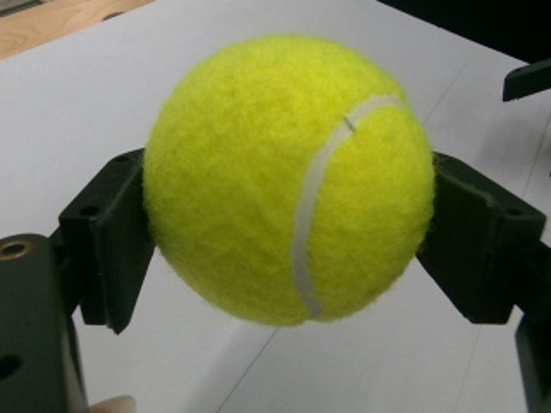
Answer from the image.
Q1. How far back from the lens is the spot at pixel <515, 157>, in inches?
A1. 12.8

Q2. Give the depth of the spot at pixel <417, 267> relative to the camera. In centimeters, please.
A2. 23.6

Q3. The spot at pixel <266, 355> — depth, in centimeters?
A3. 18.4

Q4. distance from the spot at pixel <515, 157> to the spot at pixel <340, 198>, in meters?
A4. 0.321

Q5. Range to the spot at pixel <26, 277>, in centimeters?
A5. 6.3

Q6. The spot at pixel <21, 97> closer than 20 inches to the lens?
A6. yes

